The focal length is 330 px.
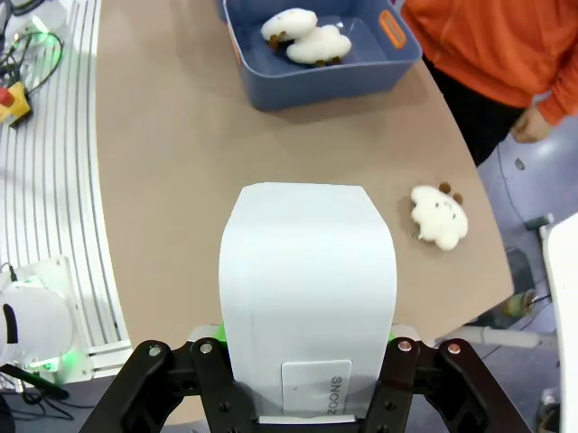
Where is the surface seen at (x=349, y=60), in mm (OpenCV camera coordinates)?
(105, -281, 516)

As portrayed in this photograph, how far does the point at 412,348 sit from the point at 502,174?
6.311ft

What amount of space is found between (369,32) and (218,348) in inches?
24.13

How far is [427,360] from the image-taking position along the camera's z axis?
0.321 feet

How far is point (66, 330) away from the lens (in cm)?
47.3

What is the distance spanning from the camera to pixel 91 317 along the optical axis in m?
0.51

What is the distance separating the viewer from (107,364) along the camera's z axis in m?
0.50

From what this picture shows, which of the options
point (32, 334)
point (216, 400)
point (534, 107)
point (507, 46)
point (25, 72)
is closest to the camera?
point (216, 400)

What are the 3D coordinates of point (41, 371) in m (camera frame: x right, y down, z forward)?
(-0.459, 0.276, 0.438)

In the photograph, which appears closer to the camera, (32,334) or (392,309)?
(392,309)

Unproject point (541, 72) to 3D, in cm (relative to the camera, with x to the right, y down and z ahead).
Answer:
(48.0, -28.6, 44.4)

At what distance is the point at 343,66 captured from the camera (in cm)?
39.7

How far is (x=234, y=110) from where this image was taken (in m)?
0.47

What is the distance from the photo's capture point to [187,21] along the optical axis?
50.7 cm

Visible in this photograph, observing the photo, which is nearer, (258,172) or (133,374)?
(133,374)

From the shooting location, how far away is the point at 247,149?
46.1cm

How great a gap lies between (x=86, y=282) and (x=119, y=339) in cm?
12.3

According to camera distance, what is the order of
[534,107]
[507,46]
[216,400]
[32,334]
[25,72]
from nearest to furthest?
1. [216,400]
2. [32,334]
3. [507,46]
4. [534,107]
5. [25,72]

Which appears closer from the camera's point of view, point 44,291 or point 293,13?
point 293,13

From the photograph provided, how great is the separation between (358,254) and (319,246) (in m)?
0.01

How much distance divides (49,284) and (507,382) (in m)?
1.93

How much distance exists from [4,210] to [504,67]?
3.520 feet

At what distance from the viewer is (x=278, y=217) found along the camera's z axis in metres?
0.09
